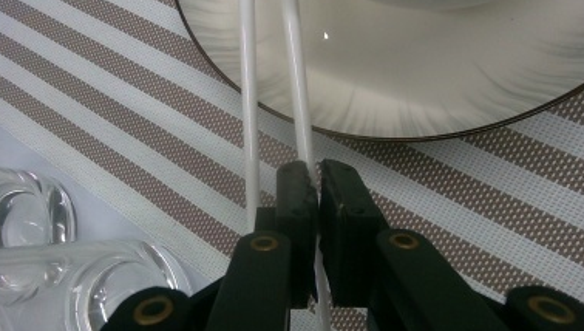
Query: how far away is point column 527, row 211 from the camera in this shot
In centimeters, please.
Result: 12.5 centimeters
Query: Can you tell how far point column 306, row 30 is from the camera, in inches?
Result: 5.7 inches
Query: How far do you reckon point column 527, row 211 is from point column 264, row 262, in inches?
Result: 4.4 inches
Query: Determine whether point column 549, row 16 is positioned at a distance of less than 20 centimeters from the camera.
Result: Yes
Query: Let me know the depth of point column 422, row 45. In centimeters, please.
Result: 13.2 centimeters
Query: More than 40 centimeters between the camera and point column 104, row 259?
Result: No
